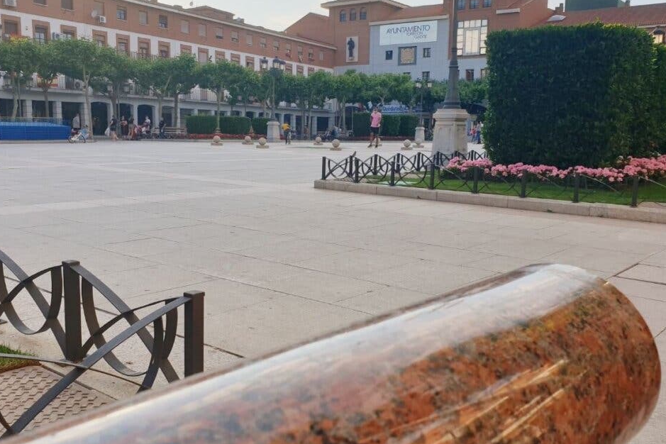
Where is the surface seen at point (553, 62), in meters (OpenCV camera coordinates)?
(4.19, -3.04, 12.58)

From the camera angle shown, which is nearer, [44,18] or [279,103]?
[44,18]

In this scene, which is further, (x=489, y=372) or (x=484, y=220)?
(x=484, y=220)

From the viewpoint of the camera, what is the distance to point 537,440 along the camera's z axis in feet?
3.44

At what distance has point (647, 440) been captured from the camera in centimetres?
288

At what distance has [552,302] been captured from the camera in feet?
4.39

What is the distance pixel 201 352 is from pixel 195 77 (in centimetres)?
5303

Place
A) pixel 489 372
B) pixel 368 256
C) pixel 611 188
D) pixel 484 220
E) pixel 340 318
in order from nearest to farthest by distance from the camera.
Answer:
pixel 489 372
pixel 340 318
pixel 368 256
pixel 484 220
pixel 611 188

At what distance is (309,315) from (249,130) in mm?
45999

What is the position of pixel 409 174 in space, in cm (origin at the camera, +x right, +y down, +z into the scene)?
(185, -116, 1593)

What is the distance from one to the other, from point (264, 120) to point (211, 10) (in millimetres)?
22614

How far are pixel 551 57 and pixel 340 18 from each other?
68034mm

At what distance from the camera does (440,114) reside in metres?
16.1

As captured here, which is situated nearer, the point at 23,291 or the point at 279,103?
the point at 23,291

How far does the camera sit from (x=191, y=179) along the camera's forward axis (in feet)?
47.8

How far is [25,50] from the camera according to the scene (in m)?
41.0

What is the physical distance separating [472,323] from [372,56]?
76.7 metres

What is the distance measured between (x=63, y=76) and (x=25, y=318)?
50.6m

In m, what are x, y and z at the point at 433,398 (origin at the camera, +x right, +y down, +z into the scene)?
(0.14, 0.25, 0.94)

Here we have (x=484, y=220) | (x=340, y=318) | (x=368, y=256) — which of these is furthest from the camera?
(x=484, y=220)

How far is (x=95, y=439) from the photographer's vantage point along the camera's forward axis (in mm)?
751

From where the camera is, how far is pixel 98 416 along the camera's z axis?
2.65 feet

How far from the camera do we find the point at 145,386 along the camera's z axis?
9.86 feet
